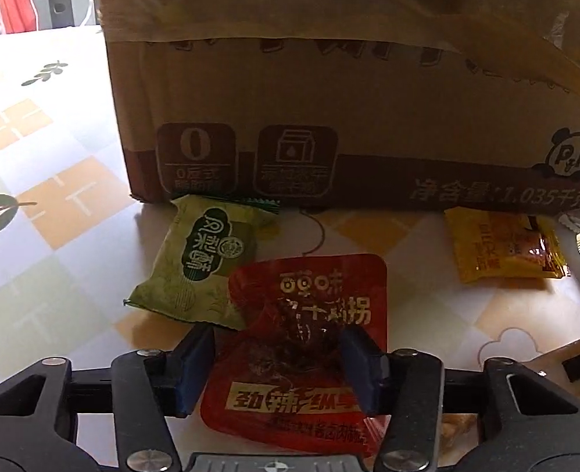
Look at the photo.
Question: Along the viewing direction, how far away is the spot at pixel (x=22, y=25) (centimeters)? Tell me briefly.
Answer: Estimated at 56.8cm.

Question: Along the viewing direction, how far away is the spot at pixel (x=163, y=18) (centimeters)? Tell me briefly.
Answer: Estimated at 13.8cm.

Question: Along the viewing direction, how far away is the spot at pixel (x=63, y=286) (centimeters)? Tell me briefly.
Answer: Estimated at 17.8cm.

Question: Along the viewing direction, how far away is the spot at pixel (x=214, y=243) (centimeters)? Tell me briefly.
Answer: Estimated at 18.2cm.

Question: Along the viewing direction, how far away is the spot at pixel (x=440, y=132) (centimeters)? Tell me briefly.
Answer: Estimated at 18.7cm.

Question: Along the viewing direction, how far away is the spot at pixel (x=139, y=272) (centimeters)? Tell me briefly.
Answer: Estimated at 18.8cm.

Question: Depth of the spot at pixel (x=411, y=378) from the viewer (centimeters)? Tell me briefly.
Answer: 9.3cm, roughly.

